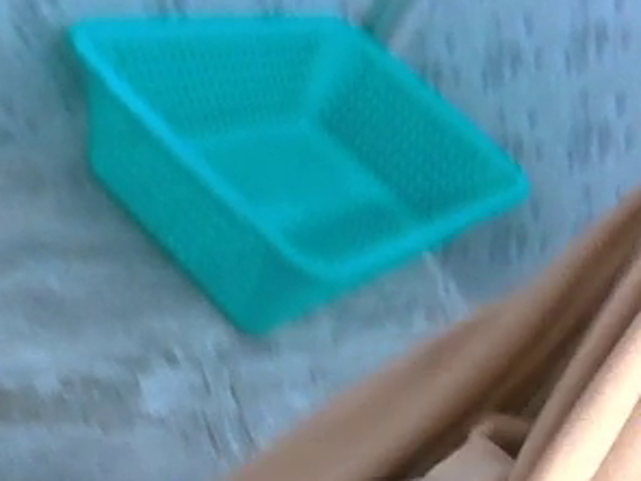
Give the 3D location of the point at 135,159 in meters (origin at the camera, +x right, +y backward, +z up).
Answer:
(-0.127, -0.603, 0.055)

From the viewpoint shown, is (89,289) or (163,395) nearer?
(163,395)

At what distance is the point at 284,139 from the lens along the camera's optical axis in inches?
32.97

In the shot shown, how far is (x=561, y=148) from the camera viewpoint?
787 millimetres

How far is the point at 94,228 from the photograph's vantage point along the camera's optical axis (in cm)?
62.1

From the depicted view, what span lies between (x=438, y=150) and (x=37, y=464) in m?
0.489

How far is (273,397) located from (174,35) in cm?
28.7

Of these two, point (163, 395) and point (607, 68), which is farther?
point (607, 68)

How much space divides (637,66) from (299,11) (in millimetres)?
309

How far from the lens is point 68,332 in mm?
537

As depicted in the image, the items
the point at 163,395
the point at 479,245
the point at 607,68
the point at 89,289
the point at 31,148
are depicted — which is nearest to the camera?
the point at 163,395

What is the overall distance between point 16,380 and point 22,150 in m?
0.218

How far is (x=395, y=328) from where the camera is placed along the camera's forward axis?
699mm

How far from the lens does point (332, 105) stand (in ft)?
2.851

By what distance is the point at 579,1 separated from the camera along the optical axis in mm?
757

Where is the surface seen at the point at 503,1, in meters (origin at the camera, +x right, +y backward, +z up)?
(0.173, -0.804, 0.224)

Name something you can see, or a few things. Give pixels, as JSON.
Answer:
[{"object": "teal mesh basket", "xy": [189, 196]}]

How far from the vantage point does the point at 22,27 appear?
61.9cm
